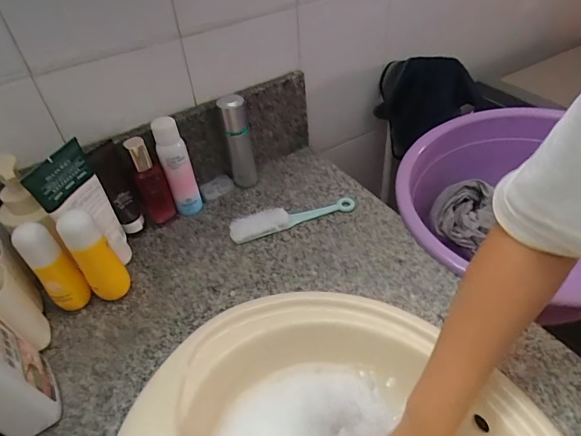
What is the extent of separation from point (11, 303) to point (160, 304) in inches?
6.92

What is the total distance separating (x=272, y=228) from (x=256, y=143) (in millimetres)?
189

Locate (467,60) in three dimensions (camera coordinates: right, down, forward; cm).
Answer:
(45.2, -40.5, 105.3)

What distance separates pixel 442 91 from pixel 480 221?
0.918 ft

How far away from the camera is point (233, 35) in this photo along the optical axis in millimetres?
614

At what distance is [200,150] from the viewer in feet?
2.296

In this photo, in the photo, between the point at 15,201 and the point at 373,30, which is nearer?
the point at 15,201

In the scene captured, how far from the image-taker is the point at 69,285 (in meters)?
0.544

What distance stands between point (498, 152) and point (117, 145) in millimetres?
684

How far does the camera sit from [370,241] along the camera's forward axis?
0.628 m

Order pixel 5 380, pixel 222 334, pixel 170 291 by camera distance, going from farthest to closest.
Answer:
1. pixel 170 291
2. pixel 222 334
3. pixel 5 380

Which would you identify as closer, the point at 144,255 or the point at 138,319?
the point at 138,319

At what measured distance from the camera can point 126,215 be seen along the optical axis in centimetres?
65.1

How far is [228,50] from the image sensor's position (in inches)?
24.81

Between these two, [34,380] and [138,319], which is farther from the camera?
[138,319]

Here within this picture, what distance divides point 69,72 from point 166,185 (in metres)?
0.207

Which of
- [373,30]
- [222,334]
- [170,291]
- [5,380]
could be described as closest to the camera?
[5,380]

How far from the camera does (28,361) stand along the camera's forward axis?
1.516 feet

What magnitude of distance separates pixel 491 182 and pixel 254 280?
513mm

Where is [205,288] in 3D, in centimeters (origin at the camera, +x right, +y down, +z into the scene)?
(-12.3, 10.2, 59.4)

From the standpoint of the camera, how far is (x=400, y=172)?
737 mm

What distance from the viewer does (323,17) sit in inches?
27.95

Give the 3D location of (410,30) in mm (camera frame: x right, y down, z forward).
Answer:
(259, -403, 884)
